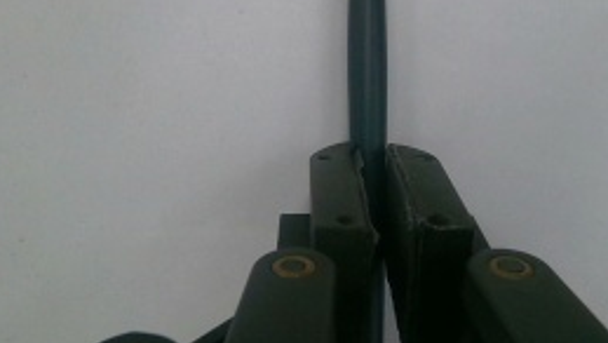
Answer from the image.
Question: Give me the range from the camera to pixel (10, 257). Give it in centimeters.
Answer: I'd estimate 11.0 cm.

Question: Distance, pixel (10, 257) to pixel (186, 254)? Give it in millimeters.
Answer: roughly 38 mm

